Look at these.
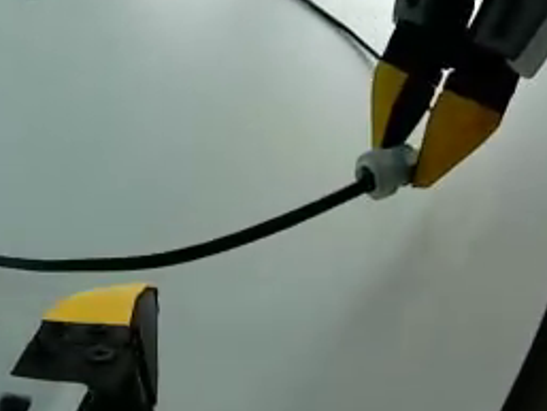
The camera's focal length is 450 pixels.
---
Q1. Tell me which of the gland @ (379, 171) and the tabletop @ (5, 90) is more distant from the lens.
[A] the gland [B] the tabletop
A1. [B] the tabletop

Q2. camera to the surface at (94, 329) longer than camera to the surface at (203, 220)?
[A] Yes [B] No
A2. [B] No

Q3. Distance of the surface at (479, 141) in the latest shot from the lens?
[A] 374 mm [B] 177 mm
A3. [B] 177 mm

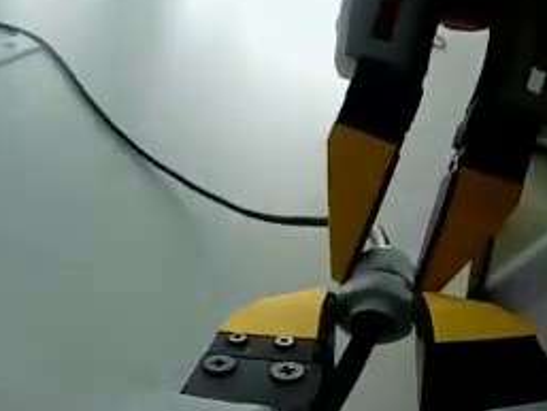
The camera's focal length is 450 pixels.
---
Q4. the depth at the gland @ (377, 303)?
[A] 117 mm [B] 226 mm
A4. [A] 117 mm

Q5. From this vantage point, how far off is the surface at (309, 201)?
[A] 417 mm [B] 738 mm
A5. [A] 417 mm

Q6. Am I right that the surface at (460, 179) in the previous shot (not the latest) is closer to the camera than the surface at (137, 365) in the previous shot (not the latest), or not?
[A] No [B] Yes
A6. [A] No

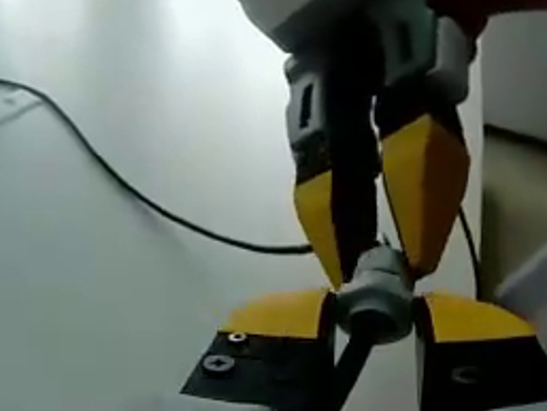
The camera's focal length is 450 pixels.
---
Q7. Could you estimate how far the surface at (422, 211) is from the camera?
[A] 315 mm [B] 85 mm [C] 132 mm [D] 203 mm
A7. [C] 132 mm

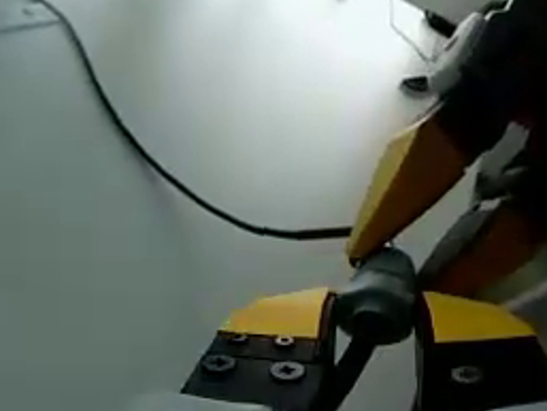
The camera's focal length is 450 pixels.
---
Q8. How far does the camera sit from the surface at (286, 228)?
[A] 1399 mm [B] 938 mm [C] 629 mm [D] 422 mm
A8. [D] 422 mm

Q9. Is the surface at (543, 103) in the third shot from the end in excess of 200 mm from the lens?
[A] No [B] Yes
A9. [A] No

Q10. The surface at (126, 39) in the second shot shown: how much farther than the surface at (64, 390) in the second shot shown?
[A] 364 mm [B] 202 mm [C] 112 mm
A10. [A] 364 mm

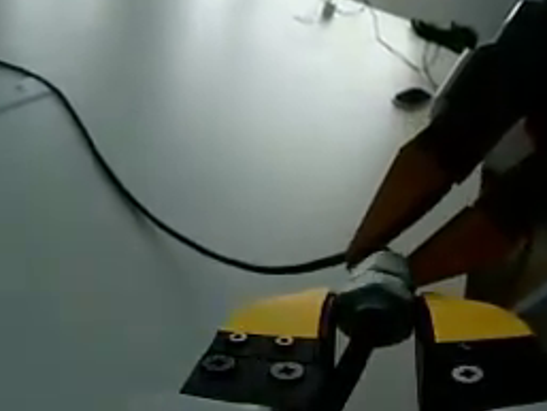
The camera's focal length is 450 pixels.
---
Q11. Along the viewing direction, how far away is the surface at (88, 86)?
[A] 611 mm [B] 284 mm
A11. [A] 611 mm

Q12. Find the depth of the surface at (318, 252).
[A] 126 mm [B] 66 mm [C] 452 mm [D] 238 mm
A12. [C] 452 mm

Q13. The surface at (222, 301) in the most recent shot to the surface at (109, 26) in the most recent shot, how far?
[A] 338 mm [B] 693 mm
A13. [B] 693 mm

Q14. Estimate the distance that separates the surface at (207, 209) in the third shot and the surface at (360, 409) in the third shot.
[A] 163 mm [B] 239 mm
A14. [B] 239 mm

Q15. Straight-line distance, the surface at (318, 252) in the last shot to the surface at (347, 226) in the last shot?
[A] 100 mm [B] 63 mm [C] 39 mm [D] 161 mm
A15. [B] 63 mm

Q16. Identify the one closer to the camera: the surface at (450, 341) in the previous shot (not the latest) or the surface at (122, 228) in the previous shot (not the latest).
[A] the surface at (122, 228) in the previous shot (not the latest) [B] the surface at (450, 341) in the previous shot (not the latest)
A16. [B] the surface at (450, 341) in the previous shot (not the latest)

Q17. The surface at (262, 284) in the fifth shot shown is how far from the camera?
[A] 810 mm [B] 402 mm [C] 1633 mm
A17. [B] 402 mm

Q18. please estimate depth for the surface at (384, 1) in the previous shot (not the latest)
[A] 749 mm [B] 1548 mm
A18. [B] 1548 mm

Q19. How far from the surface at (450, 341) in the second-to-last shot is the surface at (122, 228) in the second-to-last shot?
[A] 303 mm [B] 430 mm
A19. [A] 303 mm

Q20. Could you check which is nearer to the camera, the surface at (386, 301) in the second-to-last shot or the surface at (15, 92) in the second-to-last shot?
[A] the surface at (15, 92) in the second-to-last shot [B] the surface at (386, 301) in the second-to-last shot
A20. [B] the surface at (386, 301) in the second-to-last shot

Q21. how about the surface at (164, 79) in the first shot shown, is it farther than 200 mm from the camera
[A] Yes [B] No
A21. [A] Yes

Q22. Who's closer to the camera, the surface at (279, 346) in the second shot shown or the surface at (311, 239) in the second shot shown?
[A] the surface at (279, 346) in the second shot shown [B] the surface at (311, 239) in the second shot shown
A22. [A] the surface at (279, 346) in the second shot shown

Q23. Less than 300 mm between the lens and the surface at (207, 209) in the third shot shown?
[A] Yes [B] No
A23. [B] No

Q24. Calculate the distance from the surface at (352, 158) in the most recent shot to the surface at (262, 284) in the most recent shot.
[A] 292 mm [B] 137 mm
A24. [A] 292 mm

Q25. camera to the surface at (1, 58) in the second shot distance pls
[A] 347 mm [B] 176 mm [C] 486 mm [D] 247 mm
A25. [C] 486 mm

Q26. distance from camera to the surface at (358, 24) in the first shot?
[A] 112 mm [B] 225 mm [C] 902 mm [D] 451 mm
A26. [D] 451 mm

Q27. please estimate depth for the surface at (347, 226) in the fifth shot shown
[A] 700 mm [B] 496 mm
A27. [B] 496 mm

